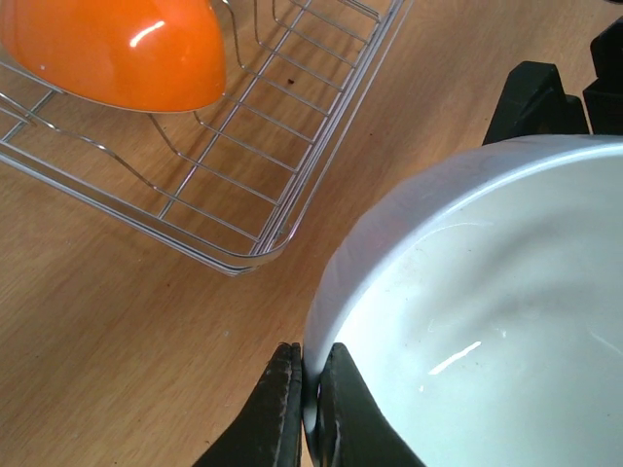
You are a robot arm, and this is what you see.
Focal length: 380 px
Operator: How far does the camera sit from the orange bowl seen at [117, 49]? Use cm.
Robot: 17.6 centimetres
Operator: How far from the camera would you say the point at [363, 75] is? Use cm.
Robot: 34.7 centimetres
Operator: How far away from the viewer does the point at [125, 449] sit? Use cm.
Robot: 21.9 centimetres
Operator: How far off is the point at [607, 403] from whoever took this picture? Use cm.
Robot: 12.7 centimetres
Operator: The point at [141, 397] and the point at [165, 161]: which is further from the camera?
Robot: the point at [165, 161]
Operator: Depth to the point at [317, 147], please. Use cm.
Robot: 31.2 centimetres
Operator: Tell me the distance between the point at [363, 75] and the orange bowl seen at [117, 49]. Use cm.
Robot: 22.8 centimetres
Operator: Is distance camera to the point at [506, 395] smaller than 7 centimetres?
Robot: no
